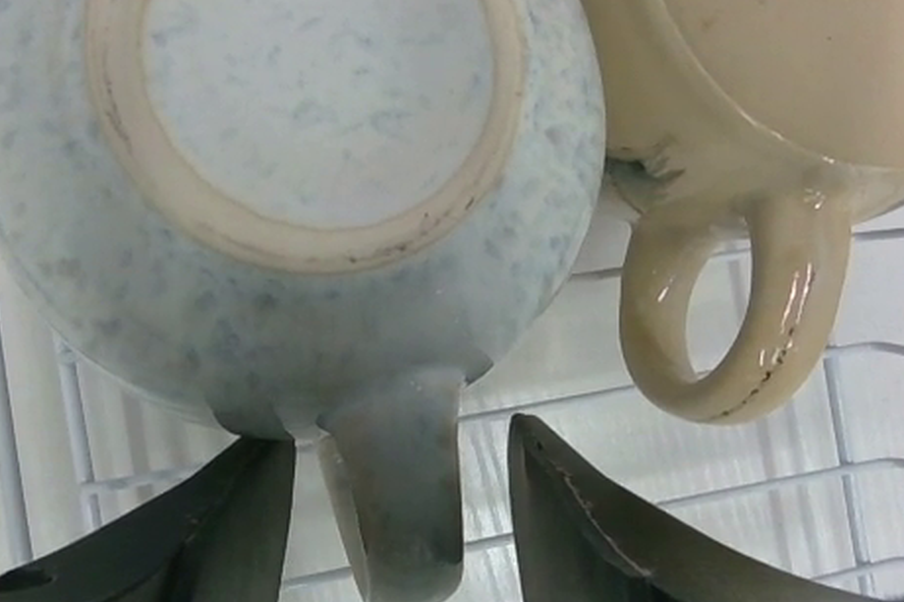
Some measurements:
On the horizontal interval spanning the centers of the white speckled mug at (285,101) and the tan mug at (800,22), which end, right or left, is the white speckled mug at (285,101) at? Left.
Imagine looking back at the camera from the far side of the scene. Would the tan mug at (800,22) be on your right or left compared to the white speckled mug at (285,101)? Left.
